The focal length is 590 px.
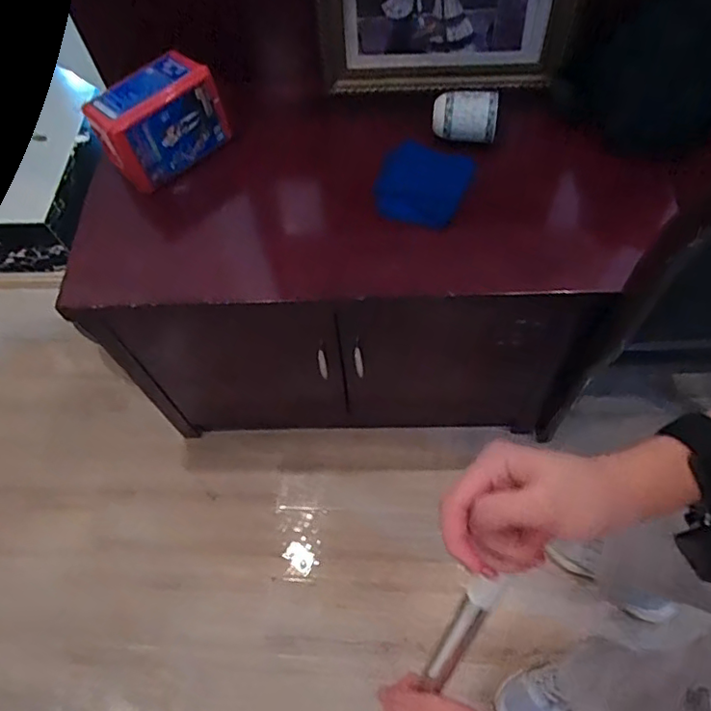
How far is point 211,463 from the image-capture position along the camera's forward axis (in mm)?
1460

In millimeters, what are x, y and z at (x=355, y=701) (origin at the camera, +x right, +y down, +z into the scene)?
(-1, 716, 1210)

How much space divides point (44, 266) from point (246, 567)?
4.035 ft

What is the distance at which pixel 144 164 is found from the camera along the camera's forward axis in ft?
3.30

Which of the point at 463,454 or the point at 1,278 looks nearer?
the point at 463,454

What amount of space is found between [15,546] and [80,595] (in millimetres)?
235

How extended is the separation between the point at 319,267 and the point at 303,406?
52.9cm

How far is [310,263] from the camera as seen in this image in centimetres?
177.3

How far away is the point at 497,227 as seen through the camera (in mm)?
1304

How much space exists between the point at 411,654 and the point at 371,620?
10.8cm

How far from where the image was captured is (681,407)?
138.2 centimetres

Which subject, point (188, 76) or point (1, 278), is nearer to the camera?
point (188, 76)

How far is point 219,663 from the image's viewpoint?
4.158 feet

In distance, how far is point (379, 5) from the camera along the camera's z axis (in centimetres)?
106.2

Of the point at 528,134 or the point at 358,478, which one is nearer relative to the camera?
the point at 528,134

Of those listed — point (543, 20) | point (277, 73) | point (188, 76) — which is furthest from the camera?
point (277, 73)

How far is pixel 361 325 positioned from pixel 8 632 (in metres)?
1.09

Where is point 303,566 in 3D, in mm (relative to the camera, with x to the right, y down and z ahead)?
(-120, 491, 1366)

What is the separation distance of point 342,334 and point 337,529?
22.63 inches

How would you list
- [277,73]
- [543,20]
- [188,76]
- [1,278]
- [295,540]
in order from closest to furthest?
[188,76] → [543,20] → [277,73] → [295,540] → [1,278]

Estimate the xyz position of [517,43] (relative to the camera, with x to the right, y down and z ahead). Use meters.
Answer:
(0.309, -0.593, 1.114)

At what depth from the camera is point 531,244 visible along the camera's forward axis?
4.356 ft

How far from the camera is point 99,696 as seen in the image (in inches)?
49.08
